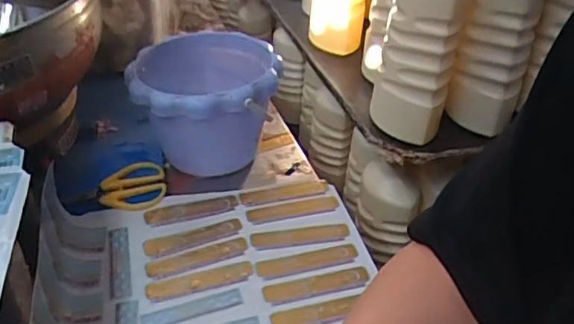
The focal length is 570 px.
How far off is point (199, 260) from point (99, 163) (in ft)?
0.623

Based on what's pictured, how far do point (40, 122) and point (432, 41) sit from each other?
376mm

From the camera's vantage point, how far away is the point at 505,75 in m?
0.591

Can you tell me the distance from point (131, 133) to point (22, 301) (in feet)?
1.072

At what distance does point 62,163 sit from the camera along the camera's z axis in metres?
0.597

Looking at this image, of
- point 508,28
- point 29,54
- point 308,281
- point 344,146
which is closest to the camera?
point 29,54

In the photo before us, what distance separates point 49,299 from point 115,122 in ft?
0.908

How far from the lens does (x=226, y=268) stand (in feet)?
1.643

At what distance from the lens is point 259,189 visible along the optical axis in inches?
23.16

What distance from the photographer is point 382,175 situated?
0.720 m

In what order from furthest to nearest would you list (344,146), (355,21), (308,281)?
1. (344,146)
2. (355,21)
3. (308,281)

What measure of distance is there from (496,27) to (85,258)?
1.479 feet

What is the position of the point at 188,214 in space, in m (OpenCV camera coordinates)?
(-0.096, 0.051, 0.555)

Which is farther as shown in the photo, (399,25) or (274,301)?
(399,25)

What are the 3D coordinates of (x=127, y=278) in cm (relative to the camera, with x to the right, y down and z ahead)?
(-14.0, 10.1, 49.5)

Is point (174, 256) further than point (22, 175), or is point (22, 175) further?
point (174, 256)

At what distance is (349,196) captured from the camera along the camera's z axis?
0.858m

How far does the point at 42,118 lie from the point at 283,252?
0.819 feet

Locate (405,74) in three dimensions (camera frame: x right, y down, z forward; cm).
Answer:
(11.9, -8.8, 57.0)

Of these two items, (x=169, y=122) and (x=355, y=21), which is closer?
(x=169, y=122)

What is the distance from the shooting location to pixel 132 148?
0.638m

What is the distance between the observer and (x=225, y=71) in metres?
0.589

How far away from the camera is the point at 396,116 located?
1.959ft
